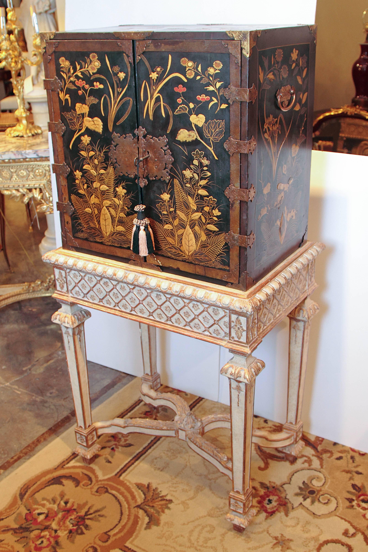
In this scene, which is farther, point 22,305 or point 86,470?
point 22,305

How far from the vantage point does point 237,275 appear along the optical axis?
1532 millimetres

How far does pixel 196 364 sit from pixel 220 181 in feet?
4.12

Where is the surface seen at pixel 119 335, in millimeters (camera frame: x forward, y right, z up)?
(2684, -320, -293)

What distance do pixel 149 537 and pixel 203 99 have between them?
4.66 feet

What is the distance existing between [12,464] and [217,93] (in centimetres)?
166

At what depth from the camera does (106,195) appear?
1.70 metres

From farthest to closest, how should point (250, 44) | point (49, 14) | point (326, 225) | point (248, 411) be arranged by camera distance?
point (49, 14) > point (326, 225) > point (248, 411) > point (250, 44)

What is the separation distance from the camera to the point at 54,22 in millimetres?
3533

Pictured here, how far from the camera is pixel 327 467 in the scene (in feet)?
6.97

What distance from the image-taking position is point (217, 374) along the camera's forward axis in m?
2.47

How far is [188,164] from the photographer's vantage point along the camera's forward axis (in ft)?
4.92

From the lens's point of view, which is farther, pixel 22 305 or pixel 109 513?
pixel 22 305

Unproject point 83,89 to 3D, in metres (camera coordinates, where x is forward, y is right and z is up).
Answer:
(1.62, -0.30, 0.56)

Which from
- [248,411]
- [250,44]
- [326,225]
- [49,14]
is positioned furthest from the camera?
[49,14]

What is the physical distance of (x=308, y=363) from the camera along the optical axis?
7.27ft

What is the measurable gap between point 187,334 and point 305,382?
2.51 feet

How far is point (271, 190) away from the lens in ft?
5.11

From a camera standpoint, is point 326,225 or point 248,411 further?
point 326,225

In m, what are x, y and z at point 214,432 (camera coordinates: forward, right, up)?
(2.34, 0.13, -0.68)

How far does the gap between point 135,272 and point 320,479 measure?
1100 mm

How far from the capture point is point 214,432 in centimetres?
234

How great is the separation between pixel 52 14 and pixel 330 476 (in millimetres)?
3235
